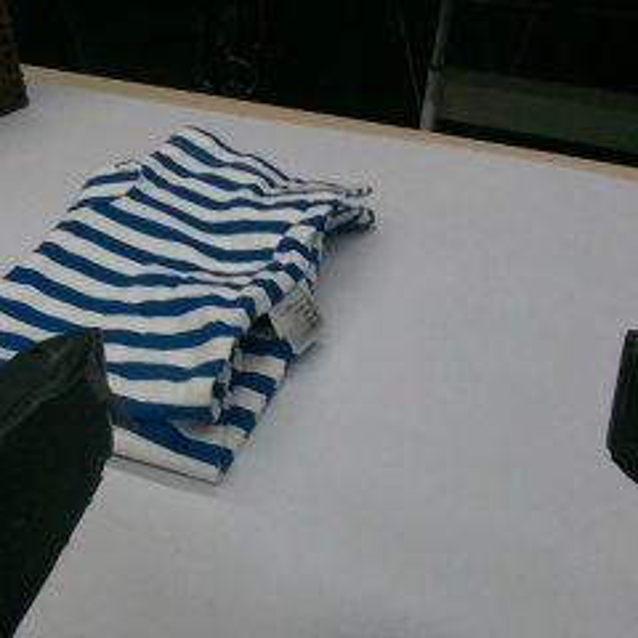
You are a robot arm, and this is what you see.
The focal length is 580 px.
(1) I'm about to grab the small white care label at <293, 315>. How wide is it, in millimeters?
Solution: 23mm
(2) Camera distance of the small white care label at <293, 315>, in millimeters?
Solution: 248mm
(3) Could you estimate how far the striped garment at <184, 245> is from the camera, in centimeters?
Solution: 29.0cm
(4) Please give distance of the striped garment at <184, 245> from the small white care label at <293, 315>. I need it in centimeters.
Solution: 7.8cm
